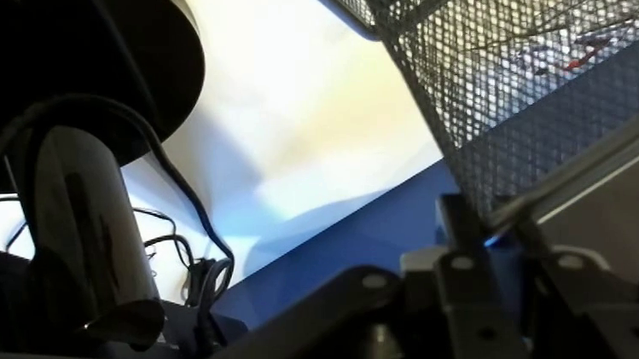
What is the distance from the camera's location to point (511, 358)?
3.50 inches

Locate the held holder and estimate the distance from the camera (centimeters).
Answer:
[542, 33], 15.1 centimeters

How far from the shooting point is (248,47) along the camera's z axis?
42.0 centimetres

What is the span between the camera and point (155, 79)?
1.266 feet

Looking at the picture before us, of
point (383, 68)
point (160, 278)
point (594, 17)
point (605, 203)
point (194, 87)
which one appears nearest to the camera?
point (594, 17)

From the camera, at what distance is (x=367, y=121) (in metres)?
0.586

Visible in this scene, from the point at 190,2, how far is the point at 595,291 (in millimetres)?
308

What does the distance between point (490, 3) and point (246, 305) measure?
26.69 inches

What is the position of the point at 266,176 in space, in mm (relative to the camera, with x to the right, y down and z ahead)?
(-49, -3, 596)

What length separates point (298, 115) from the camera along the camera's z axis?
1.713 feet

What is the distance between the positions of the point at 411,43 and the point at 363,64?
335 millimetres

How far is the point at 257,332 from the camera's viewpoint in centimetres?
10.7

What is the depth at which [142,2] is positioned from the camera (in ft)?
1.090

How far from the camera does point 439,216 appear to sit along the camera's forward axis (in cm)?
16.0

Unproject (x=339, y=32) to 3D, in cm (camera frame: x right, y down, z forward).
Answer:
(1.5, -10.6, 45.0)

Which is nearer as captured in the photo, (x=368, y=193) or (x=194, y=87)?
(x=194, y=87)

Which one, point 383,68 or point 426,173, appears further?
point 426,173

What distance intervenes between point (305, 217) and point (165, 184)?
23.1 cm
